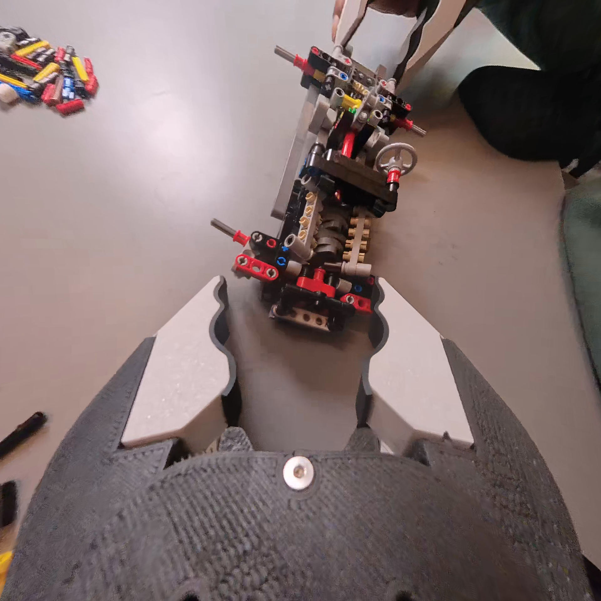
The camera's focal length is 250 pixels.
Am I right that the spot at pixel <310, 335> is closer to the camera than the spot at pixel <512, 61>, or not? yes
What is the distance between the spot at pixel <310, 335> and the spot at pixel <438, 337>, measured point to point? approx 8.4 centimetres
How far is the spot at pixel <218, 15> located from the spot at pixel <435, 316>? Estimated: 34.0 centimetres.
